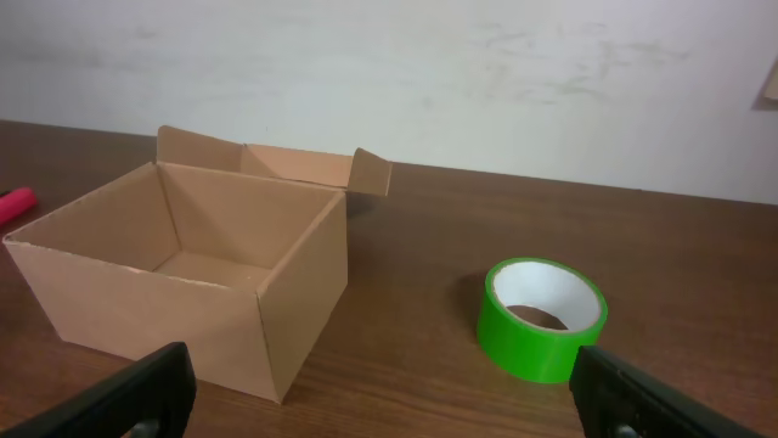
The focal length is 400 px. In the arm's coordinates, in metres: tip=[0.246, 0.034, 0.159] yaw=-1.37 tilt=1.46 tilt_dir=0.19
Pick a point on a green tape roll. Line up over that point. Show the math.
Green tape roll: at (533, 351)
Where the gripper would land: below the picture
Gap right in the picture ≈ 0.108 m
Gap up in the picture ≈ 0.127 m
Picture right, in the arm's axes = (cos(yaw), sin(yaw)) = (cos(-1.37), sin(-1.37)) = (0.199, -0.980)
Picture up, in the arm's axes = (-sin(yaw), cos(yaw)) = (0.980, 0.199)
Move = gap right * picture right + gap up * picture up = 0.108 * (0.199, -0.980) + 0.127 * (0.980, 0.199) = (0.146, -0.081) m
Target = tip + move = (0.246, 0.034) + (0.146, -0.081) = (0.392, -0.047) m
Length of the move = sqrt(0.146^2 + (-0.081)^2) = 0.167 m
Lined up before moving (within 0.02 m)? 0.167 >= 0.02, so no
